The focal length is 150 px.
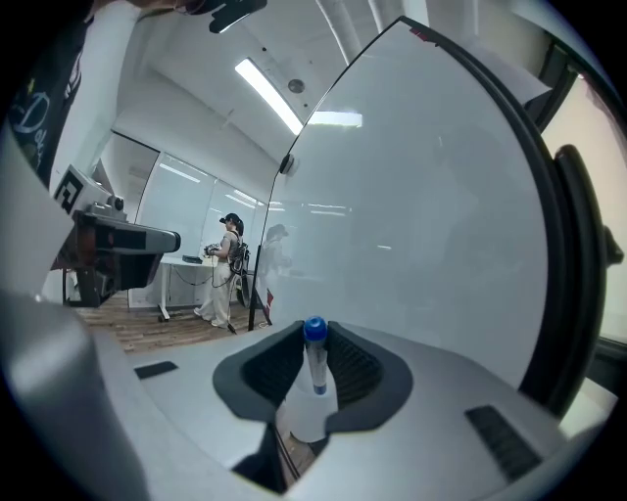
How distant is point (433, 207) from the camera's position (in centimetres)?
10.6

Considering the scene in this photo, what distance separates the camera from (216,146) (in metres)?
2.102

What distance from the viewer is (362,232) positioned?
186 mm

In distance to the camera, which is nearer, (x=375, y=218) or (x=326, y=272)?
(x=375, y=218)

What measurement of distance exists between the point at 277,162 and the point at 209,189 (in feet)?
6.143

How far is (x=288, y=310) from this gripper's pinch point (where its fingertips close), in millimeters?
300

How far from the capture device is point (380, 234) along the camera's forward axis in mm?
159

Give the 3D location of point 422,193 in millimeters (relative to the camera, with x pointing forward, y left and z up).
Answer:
(116, -102, 53)

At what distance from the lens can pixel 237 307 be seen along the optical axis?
8.303 ft

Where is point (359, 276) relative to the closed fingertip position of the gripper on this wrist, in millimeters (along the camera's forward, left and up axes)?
(73, -63, 19)

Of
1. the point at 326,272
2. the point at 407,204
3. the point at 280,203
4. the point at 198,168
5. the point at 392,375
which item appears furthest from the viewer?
the point at 198,168

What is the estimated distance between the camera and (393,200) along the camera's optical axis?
0.485 feet

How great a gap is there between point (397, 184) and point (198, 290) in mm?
2891

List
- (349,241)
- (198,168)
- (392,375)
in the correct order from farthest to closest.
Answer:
1. (198,168)
2. (349,241)
3. (392,375)

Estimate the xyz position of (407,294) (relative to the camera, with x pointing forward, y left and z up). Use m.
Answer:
(0.119, -0.084, -0.041)

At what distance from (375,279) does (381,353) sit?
10.1 cm

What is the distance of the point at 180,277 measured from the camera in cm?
178.6

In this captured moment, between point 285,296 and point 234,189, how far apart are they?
3.095 meters

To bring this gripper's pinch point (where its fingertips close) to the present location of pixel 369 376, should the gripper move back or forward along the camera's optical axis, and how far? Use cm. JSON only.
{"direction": "back", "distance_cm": 4.8}

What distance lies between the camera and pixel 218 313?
1.690m

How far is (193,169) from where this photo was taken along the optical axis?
193.3cm

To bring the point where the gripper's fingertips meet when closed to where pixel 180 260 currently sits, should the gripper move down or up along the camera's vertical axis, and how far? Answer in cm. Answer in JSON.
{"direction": "down", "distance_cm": 11.8}

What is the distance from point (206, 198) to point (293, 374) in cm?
307.0

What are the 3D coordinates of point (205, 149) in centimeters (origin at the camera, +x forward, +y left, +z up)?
(196.1, 194.5, 178.3)

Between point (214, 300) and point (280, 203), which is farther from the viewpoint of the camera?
point (214, 300)

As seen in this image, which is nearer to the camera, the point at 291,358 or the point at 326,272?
the point at 291,358
